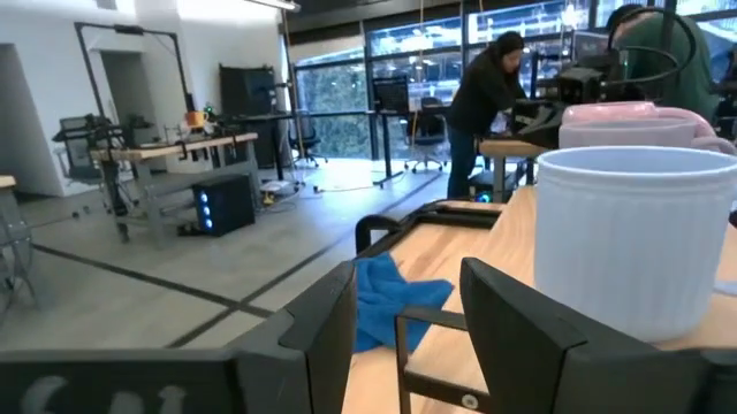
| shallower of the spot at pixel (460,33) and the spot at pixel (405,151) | the spot at pixel (460,33) |
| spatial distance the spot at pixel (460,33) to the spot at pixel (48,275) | 4.71 m |
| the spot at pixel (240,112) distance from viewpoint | 4.10 m |
